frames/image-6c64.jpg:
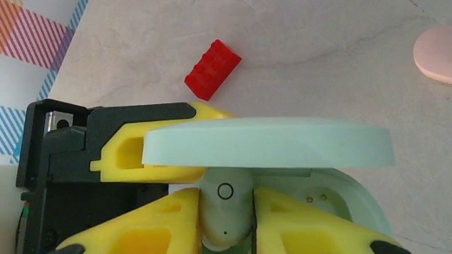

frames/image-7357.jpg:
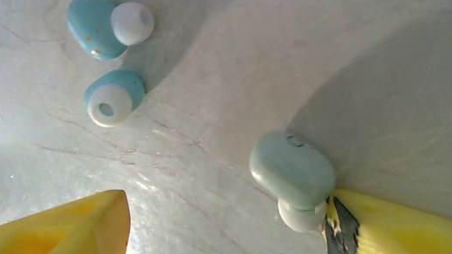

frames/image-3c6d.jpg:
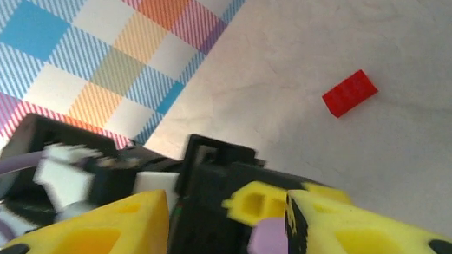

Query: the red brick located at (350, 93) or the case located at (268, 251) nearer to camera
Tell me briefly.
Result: the case
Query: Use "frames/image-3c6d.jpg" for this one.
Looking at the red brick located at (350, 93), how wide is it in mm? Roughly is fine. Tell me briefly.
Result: Best guess: 37 mm.
